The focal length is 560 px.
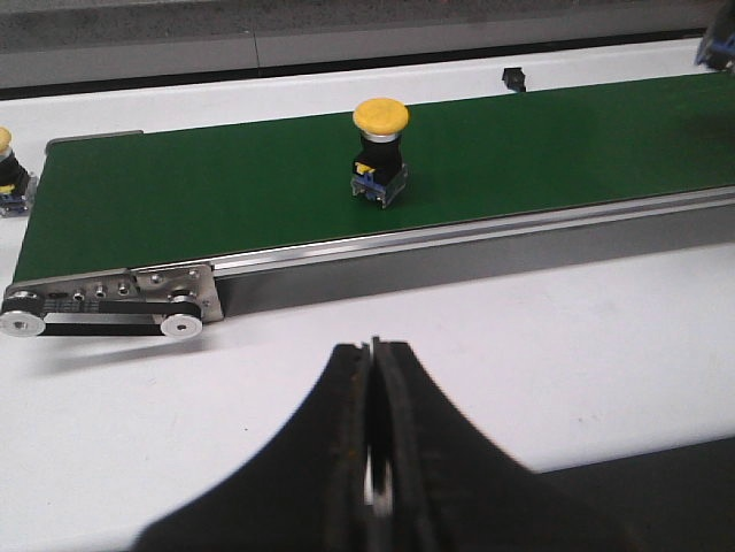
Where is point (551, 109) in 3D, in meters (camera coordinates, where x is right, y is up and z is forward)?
(0.163, 0.125, 0.503)

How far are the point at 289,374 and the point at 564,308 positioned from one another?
21.9 cm

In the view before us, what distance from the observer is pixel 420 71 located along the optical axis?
0.668 m

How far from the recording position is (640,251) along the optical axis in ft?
1.596

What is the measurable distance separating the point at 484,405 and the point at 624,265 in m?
0.185

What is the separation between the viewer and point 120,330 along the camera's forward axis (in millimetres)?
390

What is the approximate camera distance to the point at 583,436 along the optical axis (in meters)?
0.377

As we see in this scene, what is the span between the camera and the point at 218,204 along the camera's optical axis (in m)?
0.424

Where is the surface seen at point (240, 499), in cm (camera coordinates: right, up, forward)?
(-1.5, -2.8, 6.5)

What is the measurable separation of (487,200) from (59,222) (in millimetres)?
314

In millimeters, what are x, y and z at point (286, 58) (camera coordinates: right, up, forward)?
(-95, 222, 654)

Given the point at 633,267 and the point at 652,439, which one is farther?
the point at 633,267

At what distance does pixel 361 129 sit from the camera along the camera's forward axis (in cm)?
38.3

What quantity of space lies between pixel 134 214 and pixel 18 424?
0.160 meters

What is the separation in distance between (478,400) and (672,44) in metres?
0.569

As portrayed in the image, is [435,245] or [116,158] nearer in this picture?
[435,245]

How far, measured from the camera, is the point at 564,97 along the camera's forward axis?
0.515 meters

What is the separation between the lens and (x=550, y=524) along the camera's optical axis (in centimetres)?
6.0

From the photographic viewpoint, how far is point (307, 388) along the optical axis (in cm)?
40.1

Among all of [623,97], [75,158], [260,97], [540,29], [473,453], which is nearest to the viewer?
[473,453]

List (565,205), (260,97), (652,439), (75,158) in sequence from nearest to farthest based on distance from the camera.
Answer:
(652,439), (565,205), (75,158), (260,97)

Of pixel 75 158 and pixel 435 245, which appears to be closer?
pixel 435 245

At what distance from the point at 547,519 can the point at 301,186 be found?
1.278 ft
